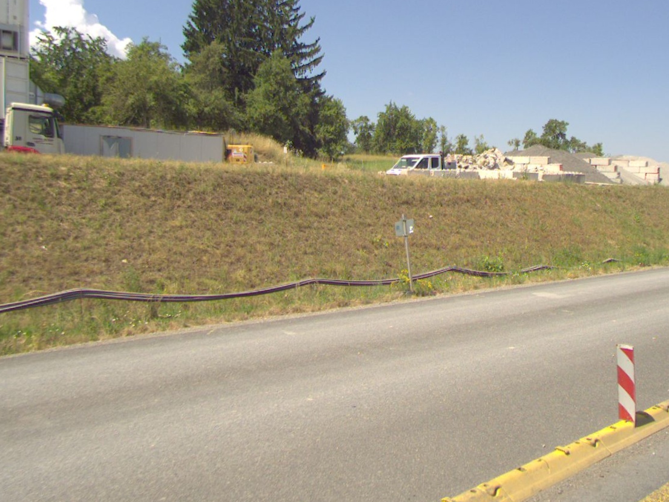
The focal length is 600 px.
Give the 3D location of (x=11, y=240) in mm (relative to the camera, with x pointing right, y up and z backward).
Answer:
(-5428, 192, -10479)

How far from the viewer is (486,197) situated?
1973 cm

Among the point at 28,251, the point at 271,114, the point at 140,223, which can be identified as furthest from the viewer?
the point at 271,114

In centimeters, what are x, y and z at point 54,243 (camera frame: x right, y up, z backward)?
(-485, 14, -1077)

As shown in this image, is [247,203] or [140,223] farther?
[247,203]

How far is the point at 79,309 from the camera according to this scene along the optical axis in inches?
374

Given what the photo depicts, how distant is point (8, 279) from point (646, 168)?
206 ft

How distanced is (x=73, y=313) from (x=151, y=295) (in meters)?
2.33

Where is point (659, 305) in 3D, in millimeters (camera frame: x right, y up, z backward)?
(4985, -807, -9052)

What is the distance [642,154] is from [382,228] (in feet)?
193

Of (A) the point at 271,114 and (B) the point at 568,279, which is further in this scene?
(A) the point at 271,114

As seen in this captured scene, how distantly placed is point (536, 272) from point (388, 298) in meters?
4.92

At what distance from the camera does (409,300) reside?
32.6 ft

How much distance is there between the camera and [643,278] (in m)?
12.5

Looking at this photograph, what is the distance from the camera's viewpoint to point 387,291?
10.8 meters

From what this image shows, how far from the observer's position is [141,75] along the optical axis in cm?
4874

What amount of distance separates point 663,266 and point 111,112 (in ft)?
138

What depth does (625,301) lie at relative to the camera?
9452 mm

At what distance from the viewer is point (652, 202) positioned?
2731 centimetres

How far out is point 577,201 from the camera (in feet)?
75.6

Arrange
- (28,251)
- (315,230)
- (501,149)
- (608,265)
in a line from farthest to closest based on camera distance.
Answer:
(501,149) → (608,265) → (315,230) → (28,251)

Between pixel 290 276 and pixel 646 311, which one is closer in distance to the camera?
pixel 646 311

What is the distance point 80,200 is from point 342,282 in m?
5.37
